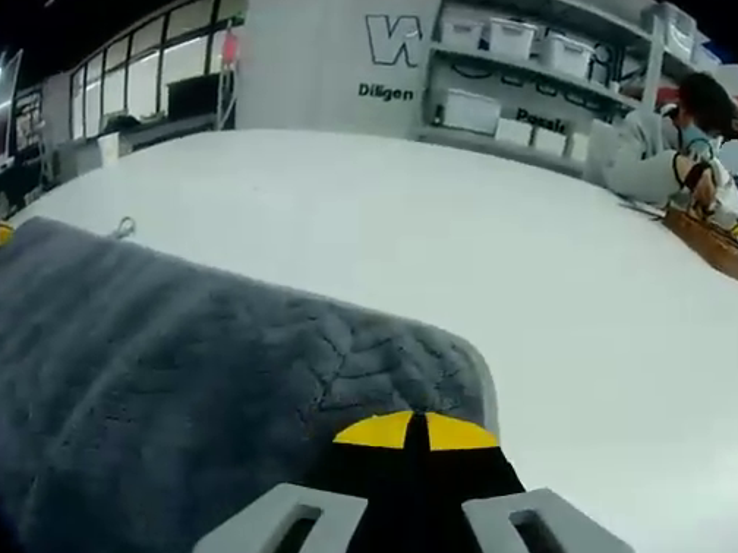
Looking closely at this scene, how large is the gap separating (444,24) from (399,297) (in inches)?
83.26

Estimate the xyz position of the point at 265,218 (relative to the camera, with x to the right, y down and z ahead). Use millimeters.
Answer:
(-105, -58, 299)

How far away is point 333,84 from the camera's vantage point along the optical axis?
2.226m

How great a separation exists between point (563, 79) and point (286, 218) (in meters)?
1.967

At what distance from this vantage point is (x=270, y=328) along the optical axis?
155mm

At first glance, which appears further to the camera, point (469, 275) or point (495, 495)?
point (469, 275)

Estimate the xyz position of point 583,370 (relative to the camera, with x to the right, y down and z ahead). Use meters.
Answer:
(0.127, 0.058, 0.148)

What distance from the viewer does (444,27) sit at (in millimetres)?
1474

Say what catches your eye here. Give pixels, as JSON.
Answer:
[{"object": "metal storage shelves", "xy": [538, 40]}]

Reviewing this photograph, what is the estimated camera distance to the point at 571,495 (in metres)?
0.086

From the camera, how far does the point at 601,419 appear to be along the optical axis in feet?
0.385

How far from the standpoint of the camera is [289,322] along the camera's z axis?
0.160m

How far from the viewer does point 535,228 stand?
13.18 inches

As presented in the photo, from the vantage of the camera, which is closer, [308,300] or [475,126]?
[308,300]

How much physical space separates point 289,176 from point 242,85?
2.596m

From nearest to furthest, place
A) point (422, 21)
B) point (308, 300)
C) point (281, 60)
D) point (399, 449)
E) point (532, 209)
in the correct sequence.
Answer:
point (399, 449) → point (308, 300) → point (532, 209) → point (422, 21) → point (281, 60)

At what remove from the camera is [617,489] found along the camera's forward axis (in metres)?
0.081

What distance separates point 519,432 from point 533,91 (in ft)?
8.538
